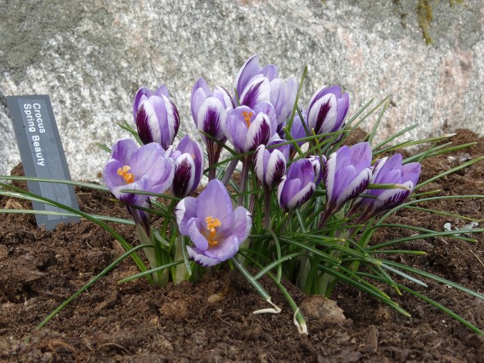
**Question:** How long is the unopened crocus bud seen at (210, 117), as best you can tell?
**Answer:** 4.5 centimeters

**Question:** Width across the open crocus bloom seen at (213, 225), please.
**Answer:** 3.6 centimeters

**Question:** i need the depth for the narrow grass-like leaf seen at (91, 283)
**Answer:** 35.3 centimeters

